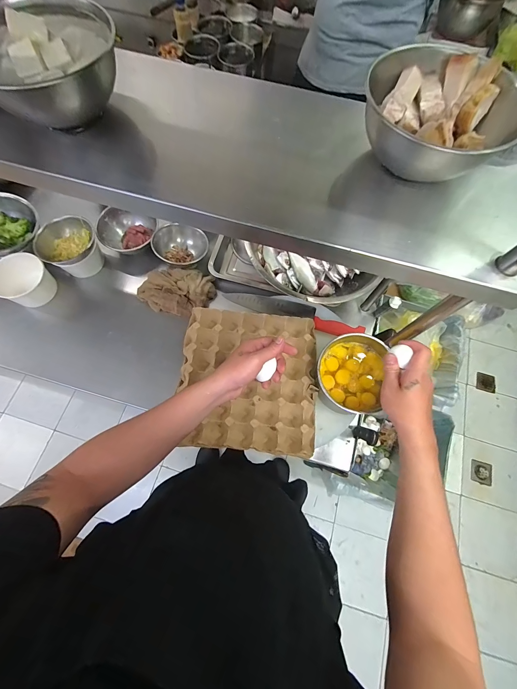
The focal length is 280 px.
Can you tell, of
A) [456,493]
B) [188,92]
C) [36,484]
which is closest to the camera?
[36,484]

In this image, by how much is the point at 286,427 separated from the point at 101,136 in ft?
1.80

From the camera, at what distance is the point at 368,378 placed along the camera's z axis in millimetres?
567

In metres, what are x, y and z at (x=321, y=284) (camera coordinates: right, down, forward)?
(0.161, -0.154, 0.718)

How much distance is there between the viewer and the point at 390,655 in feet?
1.10

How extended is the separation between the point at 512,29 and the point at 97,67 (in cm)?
206.2

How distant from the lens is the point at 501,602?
1310 mm

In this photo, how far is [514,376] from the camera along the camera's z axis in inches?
65.17

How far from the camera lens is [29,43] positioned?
0.977 feet

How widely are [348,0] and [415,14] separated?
0.24m

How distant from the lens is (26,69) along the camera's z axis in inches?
11.79

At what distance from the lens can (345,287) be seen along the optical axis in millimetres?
767

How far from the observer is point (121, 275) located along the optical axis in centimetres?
83.9

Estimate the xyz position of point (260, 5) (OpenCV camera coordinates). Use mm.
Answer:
(12, -1778, 1473)

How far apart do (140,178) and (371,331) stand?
26.22 inches

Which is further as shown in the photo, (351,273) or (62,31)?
(351,273)

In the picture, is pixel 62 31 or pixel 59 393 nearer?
pixel 62 31

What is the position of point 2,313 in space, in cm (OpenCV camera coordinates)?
(-69.2, -8.4, 75.8)

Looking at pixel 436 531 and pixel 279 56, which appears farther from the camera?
pixel 279 56

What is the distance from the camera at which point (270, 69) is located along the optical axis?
1539 millimetres

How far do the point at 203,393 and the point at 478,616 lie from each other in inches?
72.37

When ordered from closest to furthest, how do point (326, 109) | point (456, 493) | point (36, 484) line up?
1. point (36, 484)
2. point (326, 109)
3. point (456, 493)

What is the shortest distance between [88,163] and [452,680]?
0.76 m
